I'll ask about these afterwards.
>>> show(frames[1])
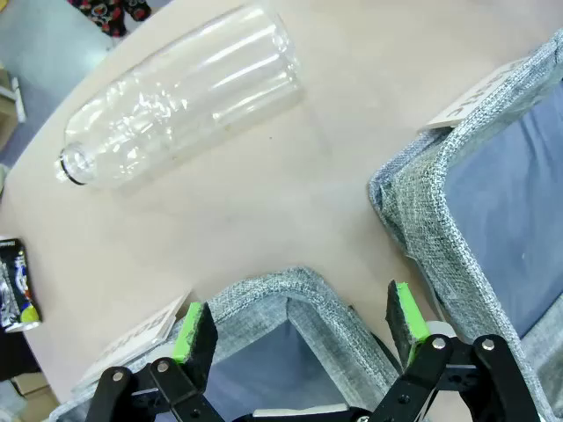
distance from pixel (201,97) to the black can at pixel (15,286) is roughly 0.308 m
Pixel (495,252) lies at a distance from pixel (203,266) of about 0.246 m.
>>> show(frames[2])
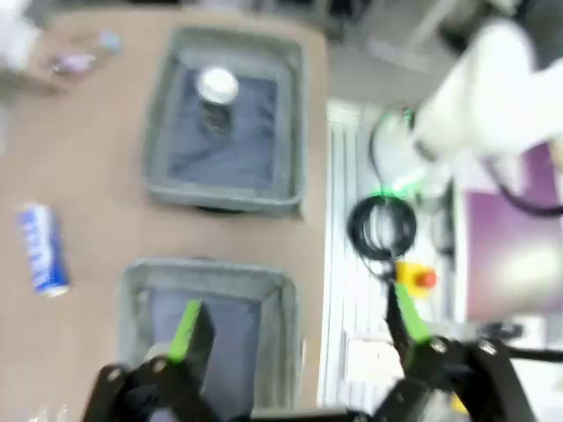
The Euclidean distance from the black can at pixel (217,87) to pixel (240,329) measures 0.337 m.
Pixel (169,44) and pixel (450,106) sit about 0.459 m from each other.
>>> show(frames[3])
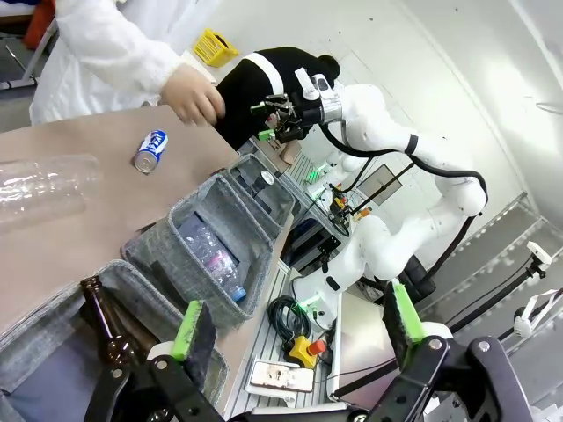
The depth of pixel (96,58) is 0.457 m.
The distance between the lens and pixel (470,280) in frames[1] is 0.128 m.
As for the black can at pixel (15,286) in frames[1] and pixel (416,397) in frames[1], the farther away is the black can at pixel (15,286) in frames[1].
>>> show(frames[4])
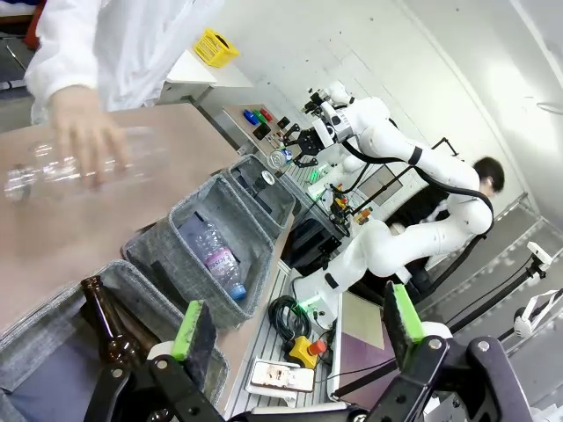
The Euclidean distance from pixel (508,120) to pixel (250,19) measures 2.761 m.
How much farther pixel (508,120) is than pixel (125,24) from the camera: 1.878 m.
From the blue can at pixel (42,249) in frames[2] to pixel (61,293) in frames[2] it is 0.079 m.
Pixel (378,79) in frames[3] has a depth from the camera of 2.894 m.
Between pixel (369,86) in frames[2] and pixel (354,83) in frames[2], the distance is 0.102 m.
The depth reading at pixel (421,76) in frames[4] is 2.788 m.
